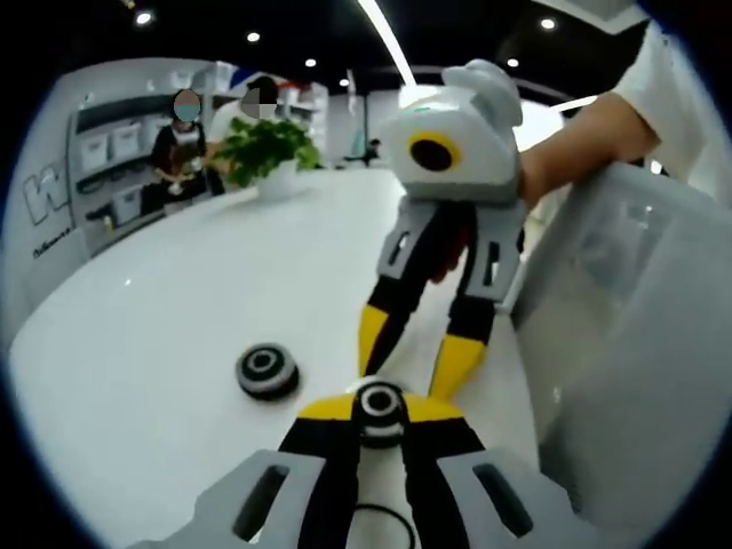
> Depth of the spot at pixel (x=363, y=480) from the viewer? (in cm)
That's 9.5 centimeters.
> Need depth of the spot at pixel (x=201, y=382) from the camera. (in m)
About 0.140 meters.
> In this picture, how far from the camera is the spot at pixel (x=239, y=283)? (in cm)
I'd say 26.8 centimeters.
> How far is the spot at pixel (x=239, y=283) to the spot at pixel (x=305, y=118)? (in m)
4.295 meters
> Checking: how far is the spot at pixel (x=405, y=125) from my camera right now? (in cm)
Close to 10.1 centimeters.
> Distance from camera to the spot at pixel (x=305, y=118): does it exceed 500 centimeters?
No.
